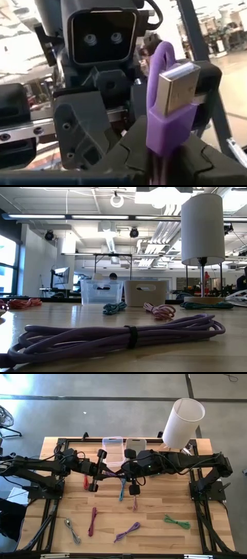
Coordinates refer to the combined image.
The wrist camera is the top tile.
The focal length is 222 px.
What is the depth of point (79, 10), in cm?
13.5
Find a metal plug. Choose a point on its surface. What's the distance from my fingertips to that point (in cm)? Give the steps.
Where the fingertips would meet: at (156, 130), depth ≈ 11.0 cm
Metal plug: at (176, 90), depth ≈ 6.8 cm
Ahead = object depth - fingertip depth = 6.8 - 11.0 = -4.2 cm
Right of the fingertips ≈ 0.2 cm
Down from the fingertips ≈ -2.0 cm
Distance = √(ahead² + right² + down²) = √((-4.2)² + 0.2² + (-2.0)²) = 4.7 cm
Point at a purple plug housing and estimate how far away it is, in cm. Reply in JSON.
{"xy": [157, 128], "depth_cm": 7.1}
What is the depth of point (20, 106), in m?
0.140
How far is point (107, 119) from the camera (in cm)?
13.4
